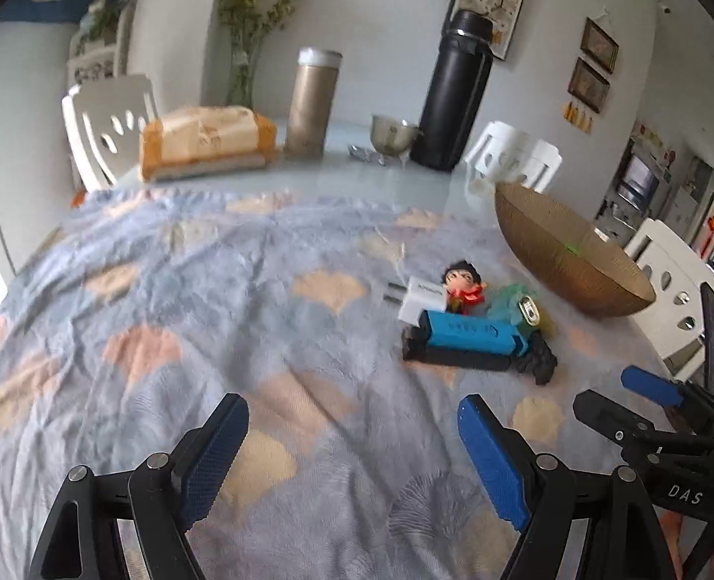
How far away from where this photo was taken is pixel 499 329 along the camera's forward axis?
0.655ft

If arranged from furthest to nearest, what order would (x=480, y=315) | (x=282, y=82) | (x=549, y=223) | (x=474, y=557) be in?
1. (x=282, y=82)
2. (x=549, y=223)
3. (x=480, y=315)
4. (x=474, y=557)

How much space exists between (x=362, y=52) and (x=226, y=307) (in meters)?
0.977

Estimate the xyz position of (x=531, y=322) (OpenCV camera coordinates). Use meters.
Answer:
(0.126, 0.021, 0.199)

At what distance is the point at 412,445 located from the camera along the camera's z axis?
14.7cm

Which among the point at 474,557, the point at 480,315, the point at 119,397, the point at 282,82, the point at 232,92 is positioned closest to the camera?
the point at 474,557

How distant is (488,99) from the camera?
937 millimetres

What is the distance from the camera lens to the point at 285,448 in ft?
0.430

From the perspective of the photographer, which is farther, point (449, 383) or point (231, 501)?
point (449, 383)

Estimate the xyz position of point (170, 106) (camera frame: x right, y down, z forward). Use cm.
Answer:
(-49.8, -51.3, 62.5)

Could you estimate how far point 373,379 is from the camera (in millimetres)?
176

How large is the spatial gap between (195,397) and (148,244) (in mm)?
163

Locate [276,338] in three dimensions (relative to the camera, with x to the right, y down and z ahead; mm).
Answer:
(-49, 29, 184)

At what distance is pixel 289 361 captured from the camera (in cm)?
17.3

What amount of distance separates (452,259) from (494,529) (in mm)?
253

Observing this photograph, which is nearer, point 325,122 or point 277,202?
point 277,202

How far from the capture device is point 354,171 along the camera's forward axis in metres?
0.482

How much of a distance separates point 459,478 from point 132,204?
390mm

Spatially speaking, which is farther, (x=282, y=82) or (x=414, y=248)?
(x=282, y=82)

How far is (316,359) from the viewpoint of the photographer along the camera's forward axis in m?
0.178

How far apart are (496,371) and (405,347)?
0.072 m

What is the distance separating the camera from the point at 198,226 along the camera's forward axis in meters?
0.260

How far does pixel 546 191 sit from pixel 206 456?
34.69 inches
